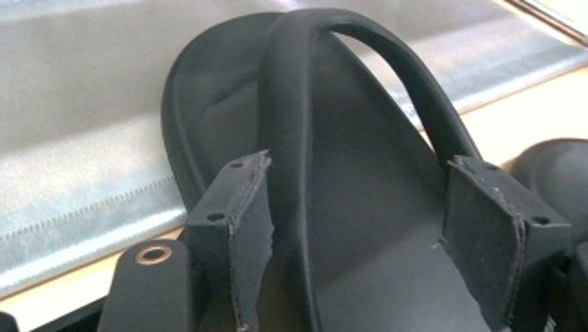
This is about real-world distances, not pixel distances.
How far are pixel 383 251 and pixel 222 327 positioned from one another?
0.093 m

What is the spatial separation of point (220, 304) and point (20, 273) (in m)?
0.133

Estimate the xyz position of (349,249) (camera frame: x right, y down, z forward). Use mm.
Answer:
(22, 33, 154)

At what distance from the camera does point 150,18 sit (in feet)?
1.005

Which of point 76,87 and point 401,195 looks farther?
point 76,87

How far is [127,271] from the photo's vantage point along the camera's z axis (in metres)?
0.065

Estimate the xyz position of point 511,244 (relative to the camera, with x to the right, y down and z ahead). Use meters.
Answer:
(0.041, 0.015, 0.071)

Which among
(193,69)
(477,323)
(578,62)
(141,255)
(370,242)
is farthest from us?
(578,62)

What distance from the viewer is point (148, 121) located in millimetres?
229

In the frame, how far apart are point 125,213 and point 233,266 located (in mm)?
129

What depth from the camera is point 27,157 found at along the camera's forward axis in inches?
8.22

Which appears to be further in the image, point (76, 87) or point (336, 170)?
point (76, 87)

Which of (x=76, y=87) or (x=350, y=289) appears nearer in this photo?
(x=350, y=289)

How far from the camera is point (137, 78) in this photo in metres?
0.256

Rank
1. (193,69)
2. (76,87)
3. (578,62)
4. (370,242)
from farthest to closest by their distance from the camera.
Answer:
(578,62) → (76,87) → (193,69) → (370,242)

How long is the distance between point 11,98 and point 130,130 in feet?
0.256

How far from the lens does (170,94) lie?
21.0 cm

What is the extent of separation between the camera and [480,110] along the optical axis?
251 millimetres

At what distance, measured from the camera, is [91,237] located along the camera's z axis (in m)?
0.176

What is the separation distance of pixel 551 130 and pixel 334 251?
18.2 cm

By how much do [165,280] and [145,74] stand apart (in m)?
0.224

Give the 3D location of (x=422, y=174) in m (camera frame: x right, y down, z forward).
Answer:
(0.060, 0.004, 0.179)

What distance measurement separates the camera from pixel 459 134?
0.577 feet
